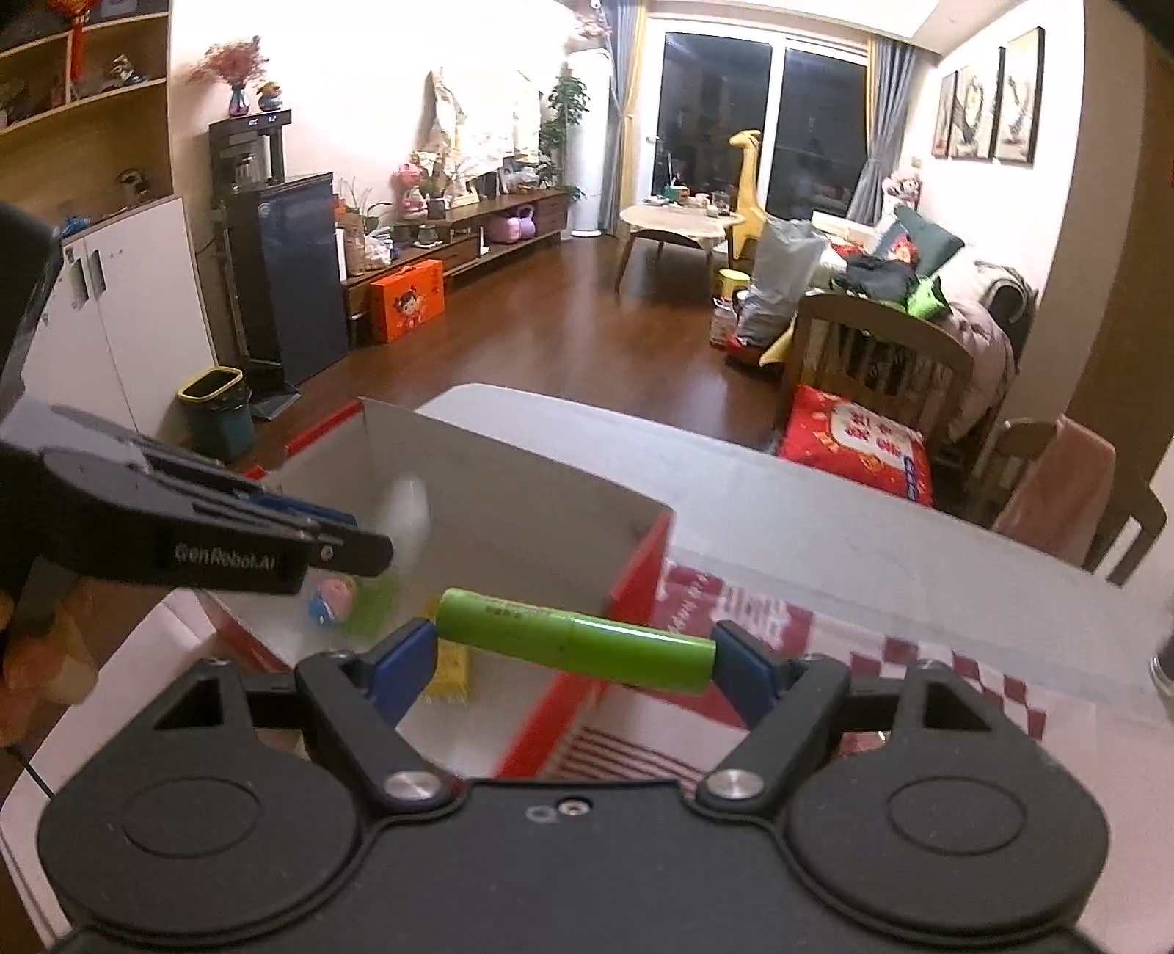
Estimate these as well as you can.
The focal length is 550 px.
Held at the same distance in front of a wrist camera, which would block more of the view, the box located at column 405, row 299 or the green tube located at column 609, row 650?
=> The box
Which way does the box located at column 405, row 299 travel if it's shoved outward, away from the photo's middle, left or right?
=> Left
